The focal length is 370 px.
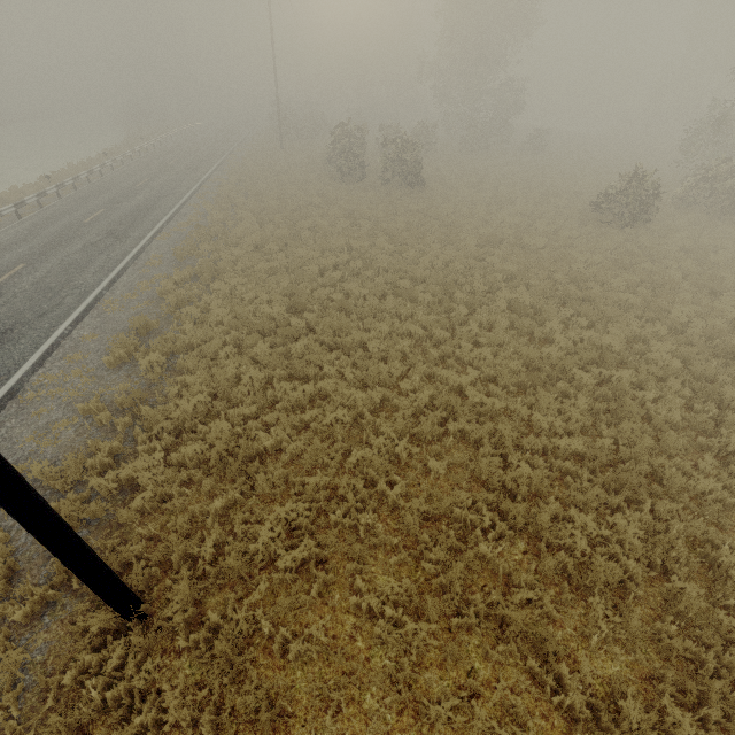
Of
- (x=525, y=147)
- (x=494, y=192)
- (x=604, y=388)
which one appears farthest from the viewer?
(x=525, y=147)

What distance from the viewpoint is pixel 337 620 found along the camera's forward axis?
18.5 ft

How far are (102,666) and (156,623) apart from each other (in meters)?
0.75

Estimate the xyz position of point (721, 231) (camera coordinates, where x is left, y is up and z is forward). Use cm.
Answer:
(-1830, 703, 1898)

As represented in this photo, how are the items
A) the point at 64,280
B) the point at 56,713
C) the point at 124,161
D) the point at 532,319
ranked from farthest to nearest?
the point at 124,161 → the point at 64,280 → the point at 532,319 → the point at 56,713

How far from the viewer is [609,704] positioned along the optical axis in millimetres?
4906

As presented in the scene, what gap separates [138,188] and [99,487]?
23.8m

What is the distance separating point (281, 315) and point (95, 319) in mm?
6026

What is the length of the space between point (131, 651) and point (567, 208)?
26998 millimetres

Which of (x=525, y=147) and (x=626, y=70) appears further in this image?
(x=626, y=70)

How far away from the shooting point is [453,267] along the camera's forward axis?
47.4 ft

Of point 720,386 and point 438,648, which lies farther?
point 720,386

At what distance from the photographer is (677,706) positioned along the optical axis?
16.0ft

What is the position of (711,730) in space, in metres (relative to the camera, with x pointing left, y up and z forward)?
(-4.36, -4.61, 4.66)

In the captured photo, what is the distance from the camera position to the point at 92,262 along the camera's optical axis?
1484 centimetres

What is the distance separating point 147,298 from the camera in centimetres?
1305

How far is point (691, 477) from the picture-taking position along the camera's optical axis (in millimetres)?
7391

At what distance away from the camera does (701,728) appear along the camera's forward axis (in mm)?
4734

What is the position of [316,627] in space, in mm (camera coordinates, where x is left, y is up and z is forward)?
(772, -3932, 5555)

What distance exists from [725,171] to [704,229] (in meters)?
3.73

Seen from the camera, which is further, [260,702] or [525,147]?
[525,147]

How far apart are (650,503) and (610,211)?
19037 mm
